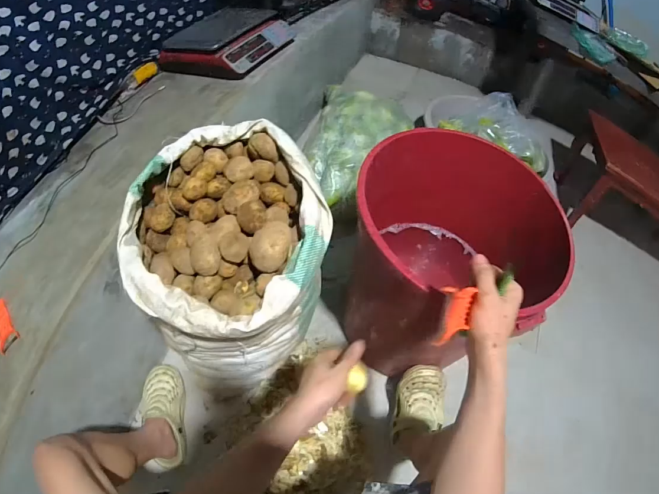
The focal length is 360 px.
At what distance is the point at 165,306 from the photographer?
50.2cm

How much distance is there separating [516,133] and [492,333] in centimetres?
110.7

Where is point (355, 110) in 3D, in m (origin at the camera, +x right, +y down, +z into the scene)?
(0.090, -0.484, 1.218)

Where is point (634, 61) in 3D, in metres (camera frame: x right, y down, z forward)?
(1.241, -0.804, 0.936)

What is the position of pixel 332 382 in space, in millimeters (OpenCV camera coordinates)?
(4, 177, 453)

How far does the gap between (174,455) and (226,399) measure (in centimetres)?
21.1

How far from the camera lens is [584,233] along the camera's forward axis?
1.556 m

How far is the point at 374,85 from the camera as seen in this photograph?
190.6cm

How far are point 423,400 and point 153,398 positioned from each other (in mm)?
682

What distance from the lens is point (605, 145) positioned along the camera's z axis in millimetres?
1069

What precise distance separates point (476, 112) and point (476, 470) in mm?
1381

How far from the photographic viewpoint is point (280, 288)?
54.0cm

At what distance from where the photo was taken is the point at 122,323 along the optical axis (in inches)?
28.20

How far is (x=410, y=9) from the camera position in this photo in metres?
1.819

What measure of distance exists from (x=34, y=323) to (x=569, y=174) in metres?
2.176

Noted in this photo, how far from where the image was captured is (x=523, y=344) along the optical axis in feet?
3.409

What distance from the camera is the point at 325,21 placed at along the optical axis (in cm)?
133.1

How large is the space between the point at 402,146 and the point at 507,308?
0.478m
